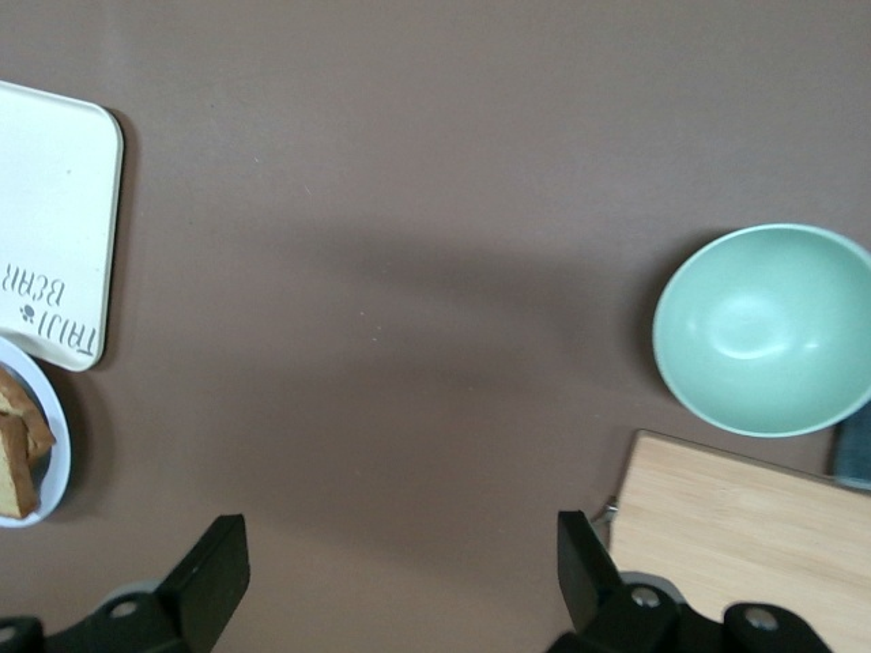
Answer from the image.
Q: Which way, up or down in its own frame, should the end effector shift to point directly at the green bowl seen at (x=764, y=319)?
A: up
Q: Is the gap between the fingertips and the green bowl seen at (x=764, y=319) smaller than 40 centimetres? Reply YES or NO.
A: YES
